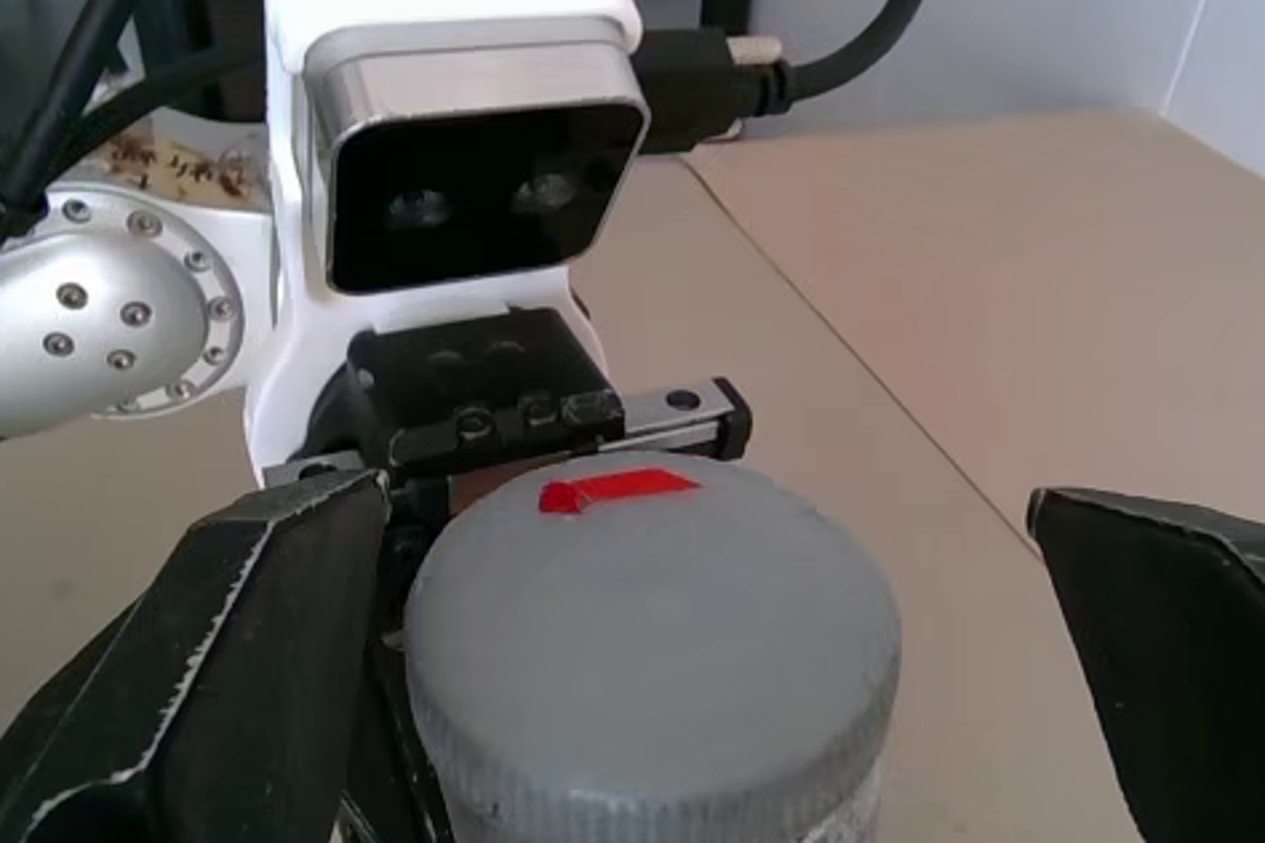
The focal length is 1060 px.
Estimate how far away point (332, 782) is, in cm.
8.4
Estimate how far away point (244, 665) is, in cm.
6.8
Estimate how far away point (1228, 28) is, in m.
0.73
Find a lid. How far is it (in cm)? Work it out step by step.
Position in the image: (655, 673)
Endpoints: (409, 660), (898, 660)
Size in the image = 898 - 409 = 489 px
Physical size ≈ 4.3 cm
Depth = focal length * physical size / size in the image = 1060 * 4.3 / 489 = 9.3 cm
